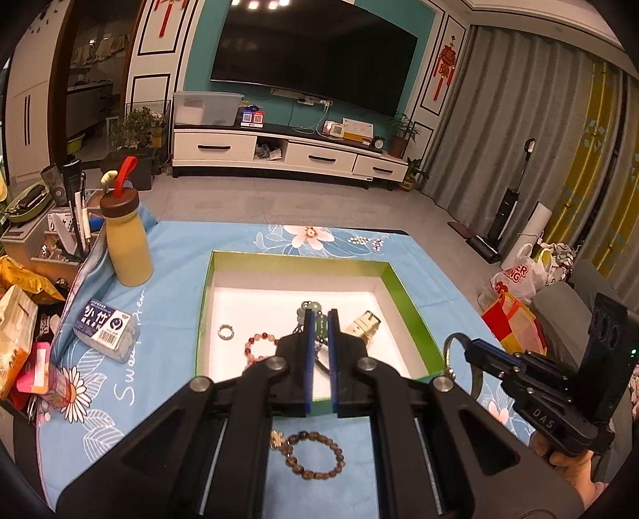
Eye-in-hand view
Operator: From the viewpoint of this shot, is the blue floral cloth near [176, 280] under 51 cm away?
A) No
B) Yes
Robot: B
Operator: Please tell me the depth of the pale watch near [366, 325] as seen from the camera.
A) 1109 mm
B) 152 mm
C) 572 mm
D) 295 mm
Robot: D
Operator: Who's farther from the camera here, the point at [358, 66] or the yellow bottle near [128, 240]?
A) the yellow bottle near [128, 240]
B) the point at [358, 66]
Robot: B
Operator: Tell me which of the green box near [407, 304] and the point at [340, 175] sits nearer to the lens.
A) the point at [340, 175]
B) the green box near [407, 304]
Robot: B
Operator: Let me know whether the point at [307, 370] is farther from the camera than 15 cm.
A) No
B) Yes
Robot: A
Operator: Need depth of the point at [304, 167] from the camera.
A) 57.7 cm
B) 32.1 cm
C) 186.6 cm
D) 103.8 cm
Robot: C
